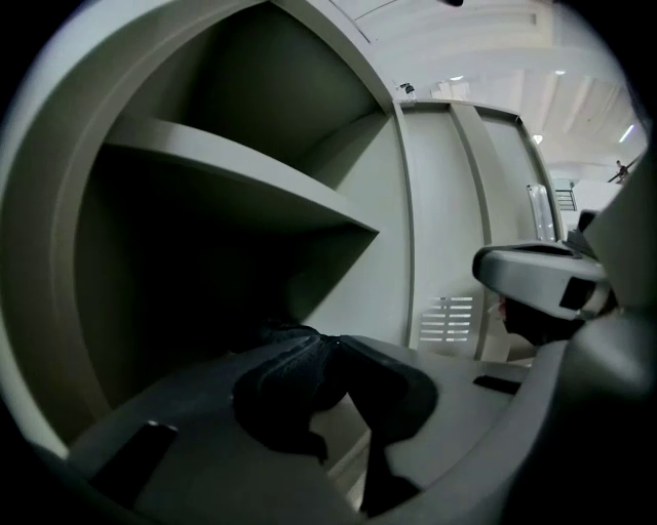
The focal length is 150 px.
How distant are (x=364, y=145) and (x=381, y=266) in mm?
224

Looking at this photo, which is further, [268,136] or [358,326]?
[268,136]

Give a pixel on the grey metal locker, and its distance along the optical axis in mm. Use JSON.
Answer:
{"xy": [353, 283], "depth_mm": 258}

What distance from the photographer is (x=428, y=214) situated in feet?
0.59

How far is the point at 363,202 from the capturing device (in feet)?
0.81

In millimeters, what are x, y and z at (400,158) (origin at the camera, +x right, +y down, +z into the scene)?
(110, -159, 196)

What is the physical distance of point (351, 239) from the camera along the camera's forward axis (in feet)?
0.85

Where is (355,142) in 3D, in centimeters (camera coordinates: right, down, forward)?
(5.3, -23.8, 25.6)

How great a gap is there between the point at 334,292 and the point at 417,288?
148mm

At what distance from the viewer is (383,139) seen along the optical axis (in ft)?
0.71

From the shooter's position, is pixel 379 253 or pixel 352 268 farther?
pixel 352 268

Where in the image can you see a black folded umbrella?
(283, 390)

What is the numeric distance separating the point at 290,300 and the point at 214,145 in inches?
14.18

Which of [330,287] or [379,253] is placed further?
[330,287]

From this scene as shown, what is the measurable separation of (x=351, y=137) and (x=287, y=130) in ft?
0.49

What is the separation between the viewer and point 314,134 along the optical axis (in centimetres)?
30.1

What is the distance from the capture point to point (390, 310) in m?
0.21

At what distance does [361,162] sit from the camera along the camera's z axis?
0.25m

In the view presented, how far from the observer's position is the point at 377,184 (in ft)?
0.75
